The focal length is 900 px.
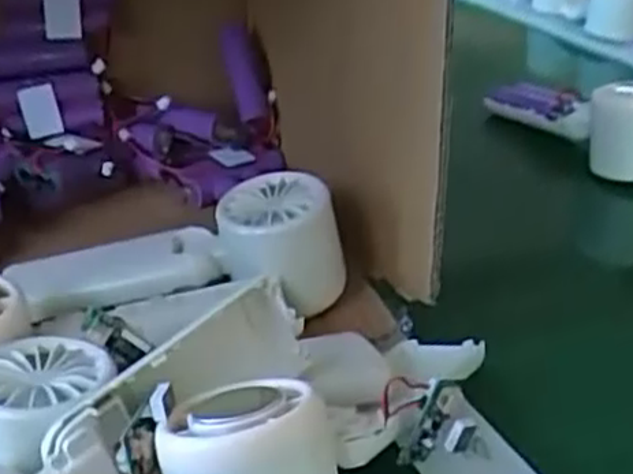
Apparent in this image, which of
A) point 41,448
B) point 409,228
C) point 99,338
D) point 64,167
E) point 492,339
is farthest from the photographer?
point 492,339

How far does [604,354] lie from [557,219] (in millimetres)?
115

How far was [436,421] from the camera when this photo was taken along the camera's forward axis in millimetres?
333

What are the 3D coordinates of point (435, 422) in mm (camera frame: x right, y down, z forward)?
(44, 69, 333)

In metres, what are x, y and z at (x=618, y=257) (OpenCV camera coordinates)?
(0.217, 0.015, 0.651)

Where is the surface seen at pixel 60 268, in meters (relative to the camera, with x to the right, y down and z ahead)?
(-0.125, 0.015, 0.438)

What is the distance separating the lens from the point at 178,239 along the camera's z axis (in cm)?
43.6

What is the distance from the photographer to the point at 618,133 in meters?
0.58

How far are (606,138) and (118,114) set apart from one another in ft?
1.04

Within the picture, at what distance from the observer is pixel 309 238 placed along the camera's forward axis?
0.42 meters

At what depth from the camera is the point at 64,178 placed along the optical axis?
0.52 m

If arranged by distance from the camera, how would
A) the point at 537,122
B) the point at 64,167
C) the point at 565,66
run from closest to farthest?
the point at 64,167 < the point at 537,122 < the point at 565,66

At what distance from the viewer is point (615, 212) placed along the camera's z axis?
24.85 inches

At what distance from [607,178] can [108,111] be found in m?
0.33

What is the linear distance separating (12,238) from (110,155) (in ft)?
0.25

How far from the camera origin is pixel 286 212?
41.4cm

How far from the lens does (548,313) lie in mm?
697

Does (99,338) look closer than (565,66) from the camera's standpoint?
Yes

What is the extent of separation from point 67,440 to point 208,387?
5.3 centimetres

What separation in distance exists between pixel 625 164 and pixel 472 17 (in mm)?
431

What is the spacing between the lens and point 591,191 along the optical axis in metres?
0.63

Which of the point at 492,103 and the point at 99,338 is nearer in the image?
the point at 99,338
